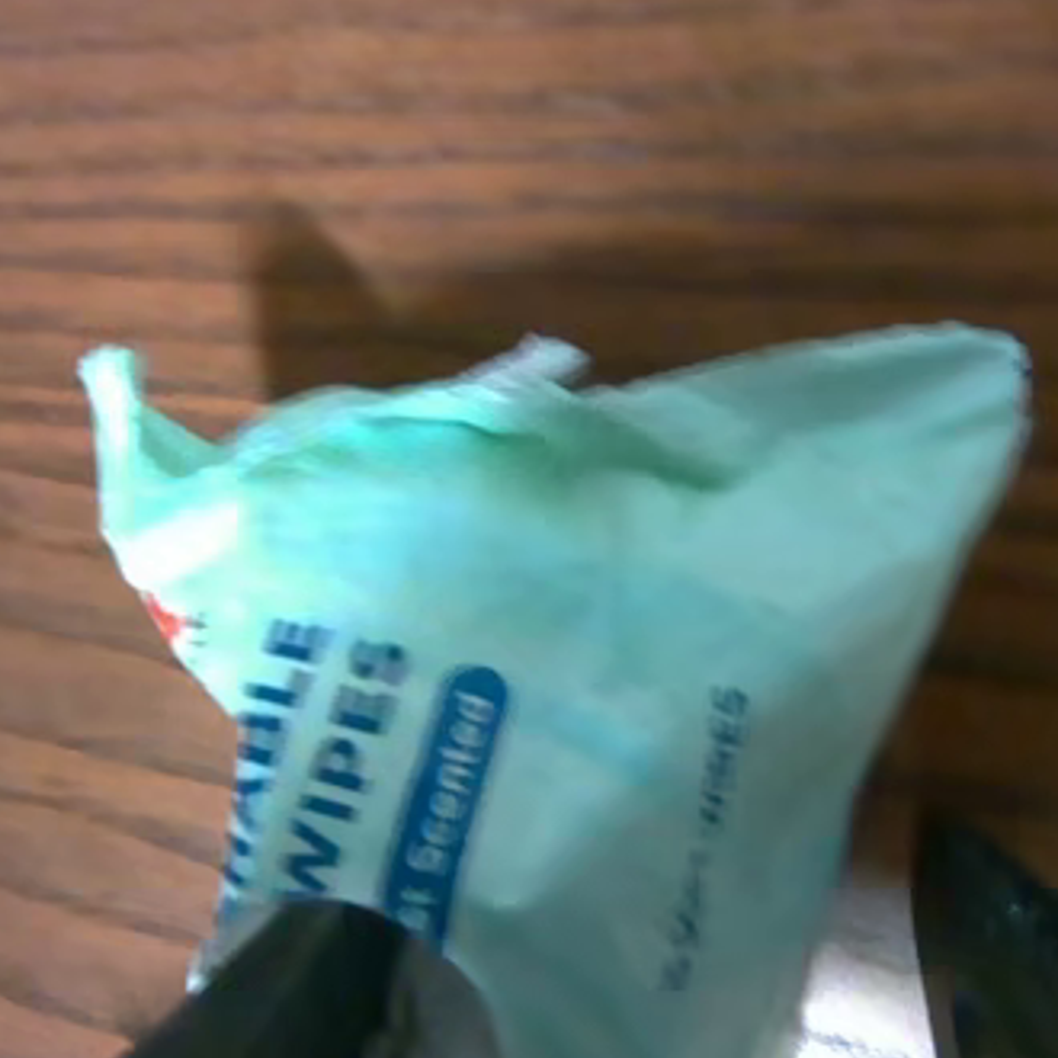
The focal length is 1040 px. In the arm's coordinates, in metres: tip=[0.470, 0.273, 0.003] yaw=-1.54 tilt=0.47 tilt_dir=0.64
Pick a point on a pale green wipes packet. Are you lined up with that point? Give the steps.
Pale green wipes packet: at (581, 671)
Where the gripper would land: (636, 919)
Gap right in the image ≈ 0.002 m
Gap up in the image ≈ 0.026 m
Image right, in the arm's axes = (cos(yaw), sin(yaw)) = (cos(-1.54), sin(-1.54)) = (0.031, -1.000)
Image up, in the arm's axes = (-sin(yaw), cos(yaw)) = (1.000, 0.031)
Move = gap right · image right + gap up · image up = 0.002 · (0.031, -1.000) + 0.026 · (1.000, 0.031) = (0.026, -0.001) m
New position = tip + move = (0.470, 0.273) + (0.026, -0.001) = (0.496, 0.272) m
Length of the move = √(0.026² + (-0.001)²) = 0.026 m
Lined up (within 0.02 m)? 0.026 ≥ 0.02, so no
